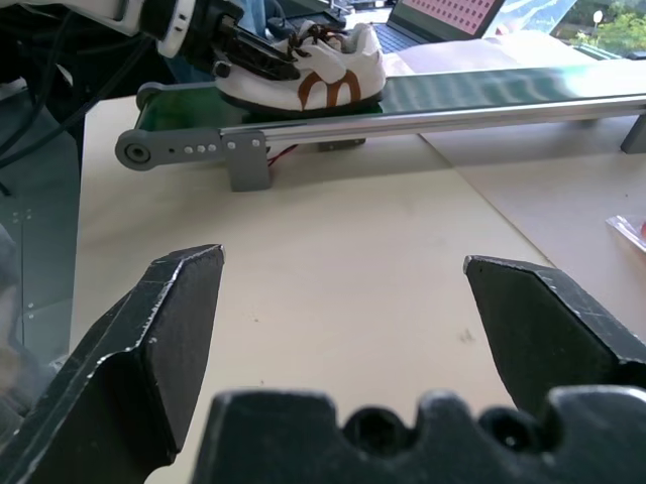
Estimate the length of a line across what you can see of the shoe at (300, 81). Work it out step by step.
True size ≈ 6.9 cm
Edges: (300, 30), (300, 116)
Size in the image = 116 - 30 = 86 px
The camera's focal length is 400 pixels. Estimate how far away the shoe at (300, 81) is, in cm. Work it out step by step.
Depth = focal length × true size / size in the image = 400 × 6.9 / 86 = 32.1 cm
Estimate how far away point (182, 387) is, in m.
0.07
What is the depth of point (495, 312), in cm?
9.0
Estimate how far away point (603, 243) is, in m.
0.35
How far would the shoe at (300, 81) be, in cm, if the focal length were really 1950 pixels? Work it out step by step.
Depth = focal length × true size / size in the image = 1950 × 6.9 / 86 = 156.5 cm
